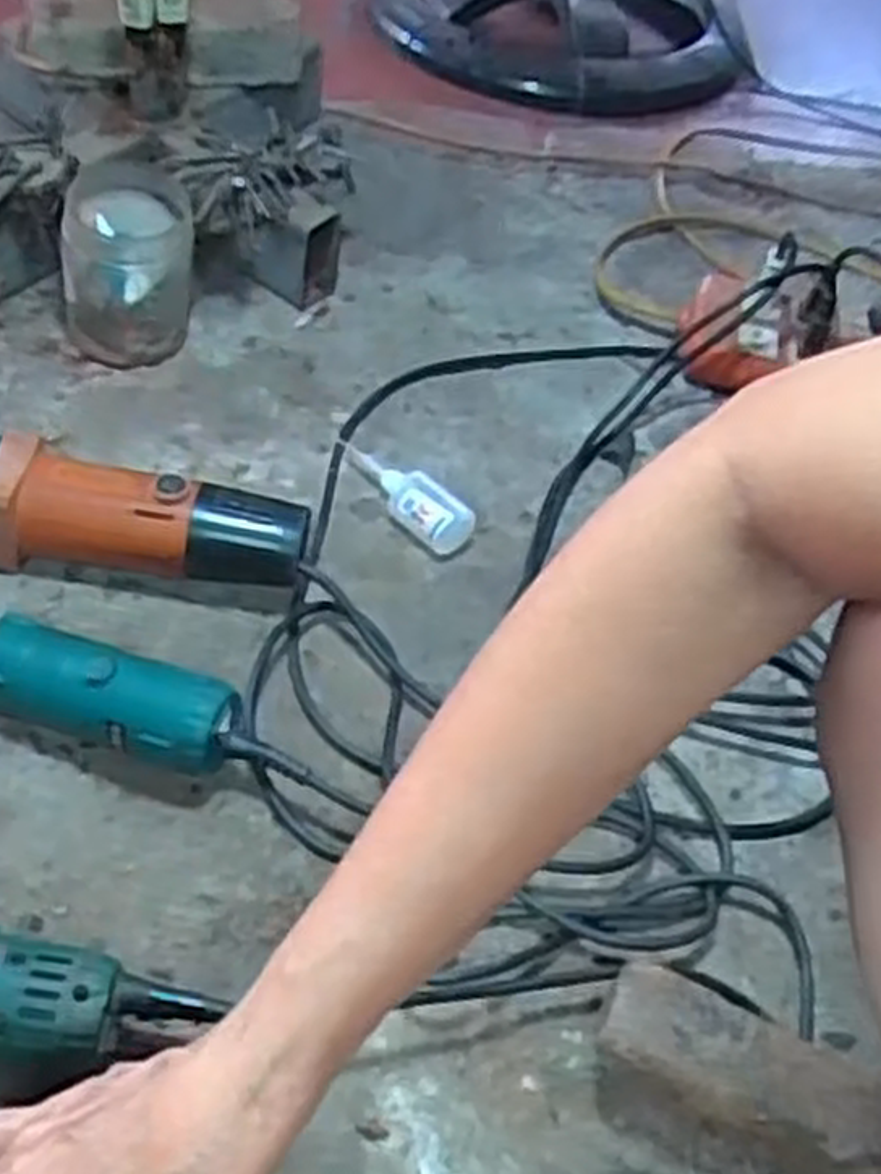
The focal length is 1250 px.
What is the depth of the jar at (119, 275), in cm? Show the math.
Opposite edges: (127, 159), (127, 368)
Actual size ≈ 15.5 cm
Size in pixels = 368 − 159 = 209 px
Distance from the camera = focal length × actual size / size in pixels = 1250 × 15.5 / 209 = 92.7 cm
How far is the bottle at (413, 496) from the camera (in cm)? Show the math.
Opposite edges: (349, 448), (471, 542)
Actual size ≈ 10.4 cm
Size in pixels = √((471 − 349)² + (542 − 448)²) = 154 px
Distance from the camera = focal length × actual size / size in pixels = 1250 × 10.4 / 154 = 84.4 cm
